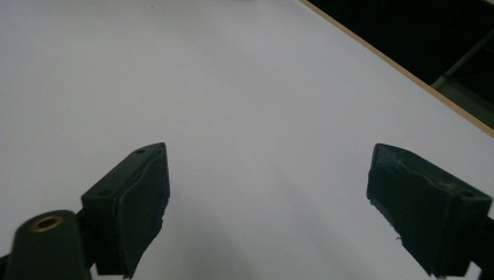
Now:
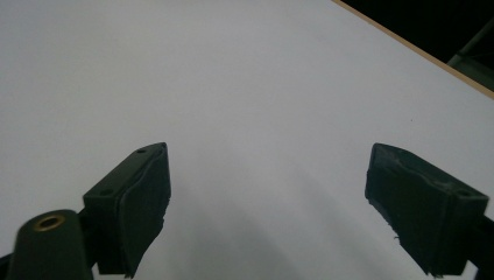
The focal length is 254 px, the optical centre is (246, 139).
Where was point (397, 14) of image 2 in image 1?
[388, 34]
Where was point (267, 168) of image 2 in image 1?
[259, 176]
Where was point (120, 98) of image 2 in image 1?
[120, 101]
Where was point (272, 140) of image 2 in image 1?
[264, 149]
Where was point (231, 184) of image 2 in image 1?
[224, 190]
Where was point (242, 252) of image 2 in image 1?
[232, 255]
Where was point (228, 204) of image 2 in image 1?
[221, 209]
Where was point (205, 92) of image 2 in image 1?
[203, 100]
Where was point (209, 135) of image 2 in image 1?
[204, 142]
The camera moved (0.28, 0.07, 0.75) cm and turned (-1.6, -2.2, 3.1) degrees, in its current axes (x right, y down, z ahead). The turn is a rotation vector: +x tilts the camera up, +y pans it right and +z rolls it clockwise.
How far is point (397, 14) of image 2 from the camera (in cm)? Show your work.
Match in image 1: (388, 34)
Lens distortion: small
Without the rotation = (388, 34) rotated by (1.6, 2.2, -3.1) degrees = (397, 15)
Parallax in y = 15 - 14 = 1 px, too small to triangulate
Depth by eye ~ 134.6 cm
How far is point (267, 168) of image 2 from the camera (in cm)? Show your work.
Match in image 1: (259, 176)
Lens distortion: small
Without the rotation = (259, 176) rotated by (1.6, 2.2, -3.1) degrees = (271, 168)
Parallax in x = 271 - 267 = 4 px, too small to triangulate
Depth by eye ~ 15.5 cm
